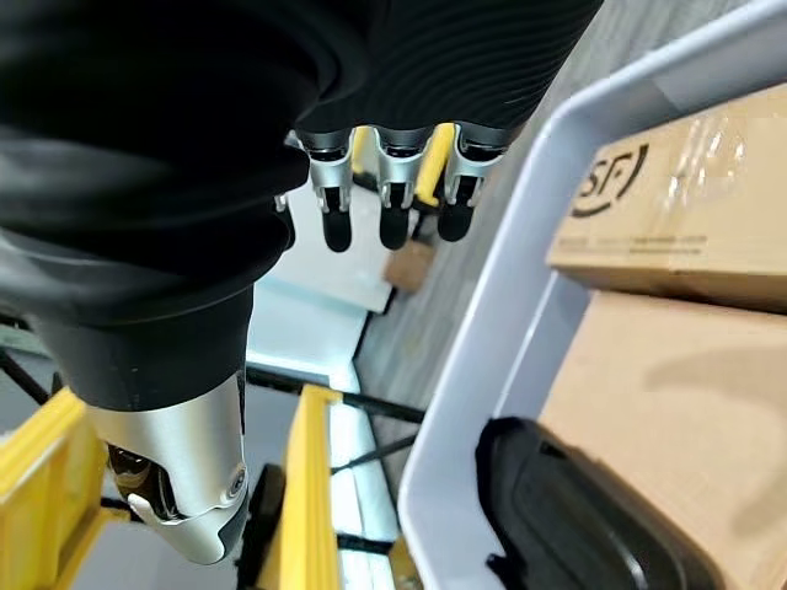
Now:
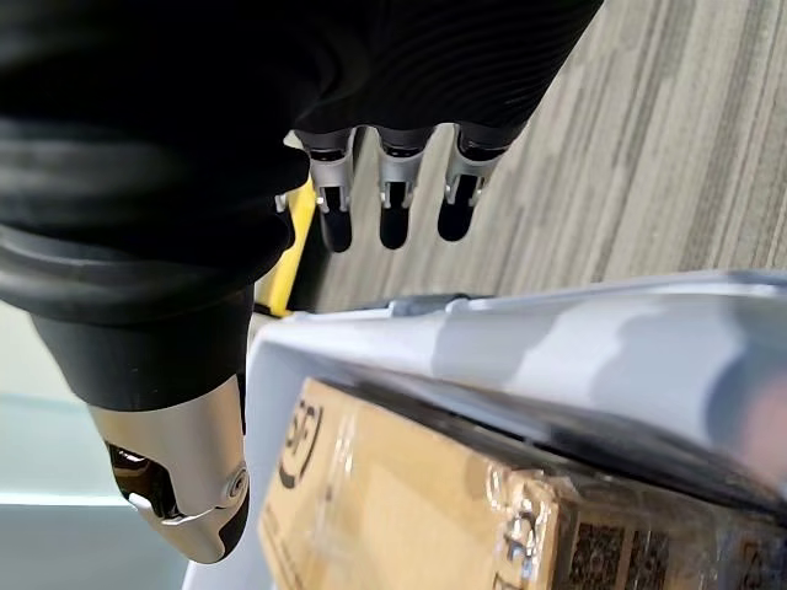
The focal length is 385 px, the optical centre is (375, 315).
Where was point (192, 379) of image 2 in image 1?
on the gripper
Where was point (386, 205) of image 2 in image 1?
on the gripper
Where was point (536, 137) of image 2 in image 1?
out of view
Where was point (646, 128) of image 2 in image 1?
out of view
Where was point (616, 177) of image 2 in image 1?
out of view
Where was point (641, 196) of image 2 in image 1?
out of view
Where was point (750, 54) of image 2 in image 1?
out of view
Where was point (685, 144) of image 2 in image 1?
out of view
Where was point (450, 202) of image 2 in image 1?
on the gripper
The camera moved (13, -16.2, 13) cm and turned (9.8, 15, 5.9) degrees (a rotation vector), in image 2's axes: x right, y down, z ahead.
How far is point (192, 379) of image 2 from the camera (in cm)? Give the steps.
Same point in image 1: it moves with the camera, so can't triangulate
Depth ≈ 6.7 cm
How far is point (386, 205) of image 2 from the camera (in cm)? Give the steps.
Same point in image 1: it moves with the camera, so can't triangulate
Depth ≈ 17.9 cm
